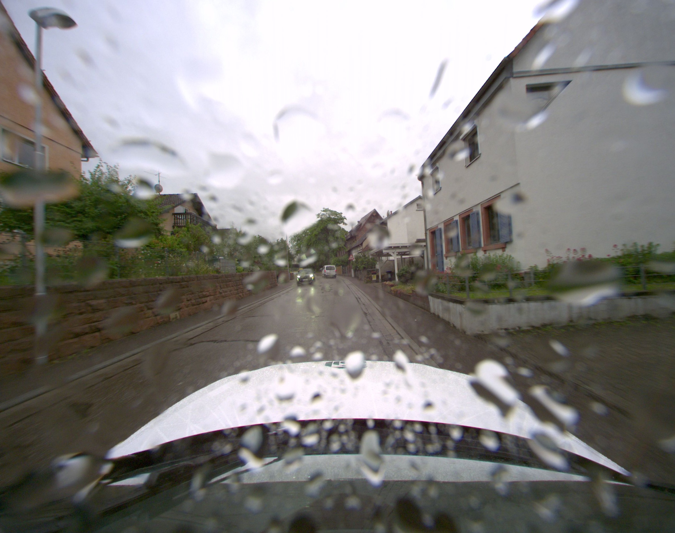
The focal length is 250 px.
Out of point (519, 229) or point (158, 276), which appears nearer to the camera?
point (519, 229)

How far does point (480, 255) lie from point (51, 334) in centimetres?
1020

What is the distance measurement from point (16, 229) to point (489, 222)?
14919 mm

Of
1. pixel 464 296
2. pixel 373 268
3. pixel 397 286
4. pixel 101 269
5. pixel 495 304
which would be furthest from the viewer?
pixel 373 268

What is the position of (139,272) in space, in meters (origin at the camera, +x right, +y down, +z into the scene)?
(-6.41, 0.22, 8.00)

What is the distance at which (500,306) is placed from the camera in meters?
5.14

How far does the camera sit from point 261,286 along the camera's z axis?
18.0 meters

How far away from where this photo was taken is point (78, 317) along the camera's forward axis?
5.30 m

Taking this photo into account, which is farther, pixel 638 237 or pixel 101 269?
pixel 638 237

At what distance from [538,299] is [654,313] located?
217 cm

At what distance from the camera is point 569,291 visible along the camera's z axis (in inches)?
234

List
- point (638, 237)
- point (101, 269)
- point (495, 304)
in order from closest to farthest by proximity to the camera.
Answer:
point (495, 304), point (101, 269), point (638, 237)

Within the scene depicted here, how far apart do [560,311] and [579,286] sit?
7.08 ft

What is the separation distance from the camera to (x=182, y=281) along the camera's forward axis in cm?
902

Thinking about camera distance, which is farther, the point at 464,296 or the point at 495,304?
the point at 464,296

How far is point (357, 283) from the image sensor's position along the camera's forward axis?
2269 cm

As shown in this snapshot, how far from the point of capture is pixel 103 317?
5.83 meters

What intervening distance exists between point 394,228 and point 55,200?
23.4 metres

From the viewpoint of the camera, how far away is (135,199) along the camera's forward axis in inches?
324

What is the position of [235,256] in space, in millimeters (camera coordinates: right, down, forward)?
(-6648, -525, 15761)

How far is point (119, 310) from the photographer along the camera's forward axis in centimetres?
628

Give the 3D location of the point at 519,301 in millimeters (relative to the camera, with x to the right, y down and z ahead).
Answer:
(3586, 723, 5119)

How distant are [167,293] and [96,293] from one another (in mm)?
2327
